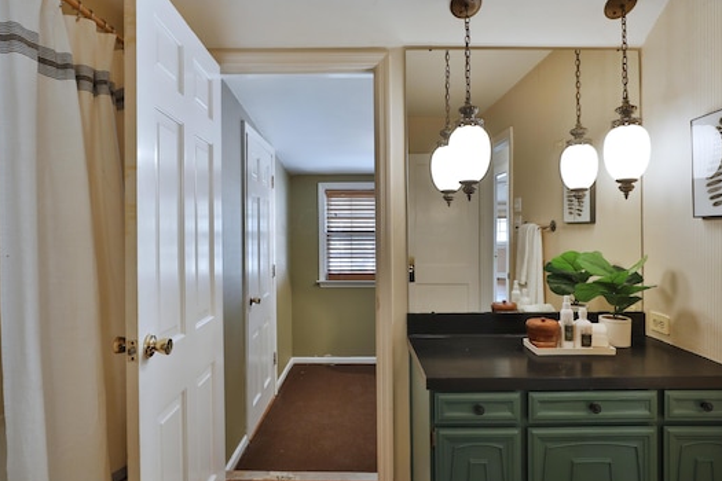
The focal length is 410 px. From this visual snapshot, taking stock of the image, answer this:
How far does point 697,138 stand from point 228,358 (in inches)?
92.8

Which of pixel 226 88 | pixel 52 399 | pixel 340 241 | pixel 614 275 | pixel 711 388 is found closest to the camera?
pixel 52 399

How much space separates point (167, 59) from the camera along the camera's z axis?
1311mm

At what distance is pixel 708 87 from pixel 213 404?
2.30m

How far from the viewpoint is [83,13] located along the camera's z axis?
120cm

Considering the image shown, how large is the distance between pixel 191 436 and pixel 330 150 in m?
2.32

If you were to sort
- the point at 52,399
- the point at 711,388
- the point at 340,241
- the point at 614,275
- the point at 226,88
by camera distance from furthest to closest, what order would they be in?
the point at 340,241, the point at 226,88, the point at 614,275, the point at 711,388, the point at 52,399

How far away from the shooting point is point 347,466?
233 centimetres

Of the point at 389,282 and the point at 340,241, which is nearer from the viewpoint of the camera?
the point at 389,282

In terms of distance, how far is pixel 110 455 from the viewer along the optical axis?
4.38ft

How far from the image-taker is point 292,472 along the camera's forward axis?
89.6 inches

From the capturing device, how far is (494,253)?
6.43ft

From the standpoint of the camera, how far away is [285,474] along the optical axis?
7.38ft

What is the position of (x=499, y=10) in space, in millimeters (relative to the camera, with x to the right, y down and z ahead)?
(592, -982, 1700)

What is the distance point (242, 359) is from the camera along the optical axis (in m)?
2.50

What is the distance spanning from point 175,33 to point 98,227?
27.2 inches

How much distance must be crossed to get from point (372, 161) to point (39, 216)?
284 centimetres

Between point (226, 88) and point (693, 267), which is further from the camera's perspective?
point (226, 88)

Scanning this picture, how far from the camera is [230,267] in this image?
90.9 inches

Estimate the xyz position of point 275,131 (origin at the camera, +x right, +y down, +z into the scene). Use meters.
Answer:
(-0.62, -0.80, 2.94)

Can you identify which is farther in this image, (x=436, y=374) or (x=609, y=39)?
(x=609, y=39)

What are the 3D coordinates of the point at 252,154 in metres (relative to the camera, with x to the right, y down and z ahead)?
(-0.72, -0.57, 2.70)

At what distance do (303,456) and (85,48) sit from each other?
7.37 ft
